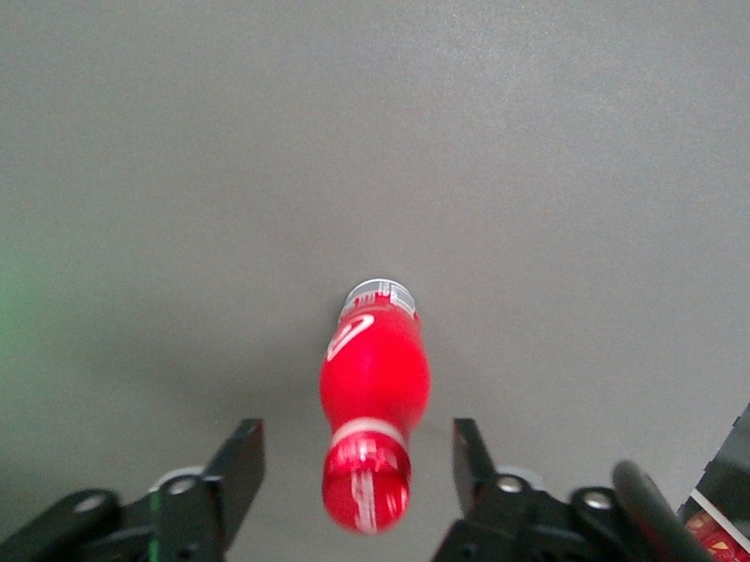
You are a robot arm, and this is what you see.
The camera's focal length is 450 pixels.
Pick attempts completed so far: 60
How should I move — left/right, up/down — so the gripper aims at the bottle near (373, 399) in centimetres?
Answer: 0.7 cm to the right and 1.0 cm up
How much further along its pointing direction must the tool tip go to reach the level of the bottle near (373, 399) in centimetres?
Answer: 0.7 cm
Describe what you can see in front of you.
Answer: A red bottle lies between two black gripper fingers against a plain grey surface, with part of a dark and red item at the lower right edge.
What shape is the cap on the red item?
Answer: Round, like a short cylinder
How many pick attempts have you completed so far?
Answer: I have completed 60 pick attempts so far.
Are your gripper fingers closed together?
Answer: No, they are spread apart.
